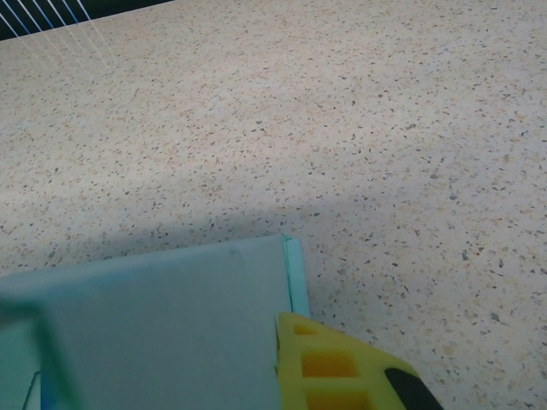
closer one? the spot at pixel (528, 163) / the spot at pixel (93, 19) the spot at pixel (528, 163)
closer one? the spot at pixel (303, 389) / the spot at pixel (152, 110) the spot at pixel (303, 389)
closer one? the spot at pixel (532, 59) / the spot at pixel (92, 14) the spot at pixel (532, 59)
